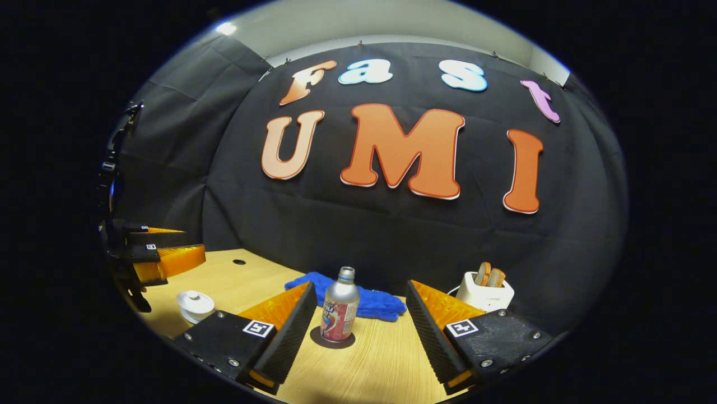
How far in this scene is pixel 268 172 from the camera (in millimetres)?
645

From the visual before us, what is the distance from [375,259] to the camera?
528 millimetres

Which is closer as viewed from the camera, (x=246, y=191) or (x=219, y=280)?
(x=219, y=280)

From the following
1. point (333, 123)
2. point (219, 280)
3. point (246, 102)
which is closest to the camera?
point (219, 280)

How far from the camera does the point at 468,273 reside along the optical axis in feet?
1.297

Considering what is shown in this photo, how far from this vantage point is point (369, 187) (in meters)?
0.526

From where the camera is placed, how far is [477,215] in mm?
418

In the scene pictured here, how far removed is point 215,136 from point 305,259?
35.10 inches

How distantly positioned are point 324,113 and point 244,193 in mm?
518

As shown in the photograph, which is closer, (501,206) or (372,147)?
(501,206)

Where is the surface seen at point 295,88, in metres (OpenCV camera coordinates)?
(-0.324, -0.672, 0.677)

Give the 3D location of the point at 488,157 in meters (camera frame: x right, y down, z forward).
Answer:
(0.369, -0.161, 0.401)

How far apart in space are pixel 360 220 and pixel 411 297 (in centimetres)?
42.6

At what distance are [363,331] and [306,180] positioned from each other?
0.545m

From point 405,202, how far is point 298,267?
0.465m

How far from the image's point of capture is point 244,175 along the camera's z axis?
27.14 inches

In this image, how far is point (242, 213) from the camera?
0.690m

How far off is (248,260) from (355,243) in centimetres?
45.4

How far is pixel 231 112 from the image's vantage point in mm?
731

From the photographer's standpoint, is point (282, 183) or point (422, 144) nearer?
point (422, 144)

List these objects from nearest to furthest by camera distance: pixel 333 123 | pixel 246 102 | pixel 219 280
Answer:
pixel 219 280 → pixel 333 123 → pixel 246 102

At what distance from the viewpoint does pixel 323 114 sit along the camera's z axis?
588 mm

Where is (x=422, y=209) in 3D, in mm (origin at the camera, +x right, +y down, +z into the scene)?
(172, 6, 477)
